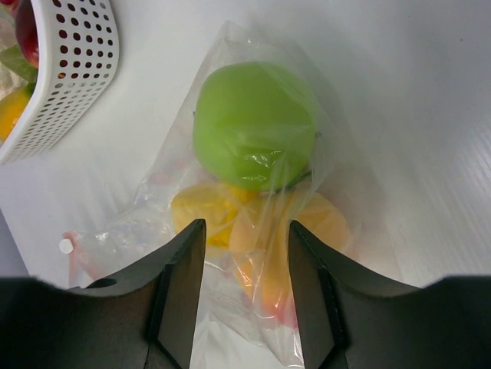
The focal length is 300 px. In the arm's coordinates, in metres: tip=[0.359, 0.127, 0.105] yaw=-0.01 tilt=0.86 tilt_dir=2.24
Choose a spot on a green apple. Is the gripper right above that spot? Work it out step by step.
Green apple: pixel (256, 113)
Spot straight below the gripper: (273, 212)
Gap right in the image: about -0.008 m
Gap up in the image: about 0.055 m
Image right, in the arm's axes = (cos(yaw), sin(yaw)) = (cos(-0.01), sin(-0.01)) = (1.000, -0.010)
Image up, in the arm's axes = (-sin(yaw), cos(yaw)) = (0.010, 1.000)
Move = gap right * image right + gap up * image up = -0.008 * (1.000, -0.010) + 0.055 * (0.010, 1.000) = (-0.007, 0.055) m
Goal = tip + move = (0.359, 0.127) + (-0.007, 0.055) = (0.352, 0.182) m
Distance to move = sqrt((-0.007)^2 + 0.055^2) = 0.055 m
Lined up (within 0.02 m)? 0.055 >= 0.02, so no
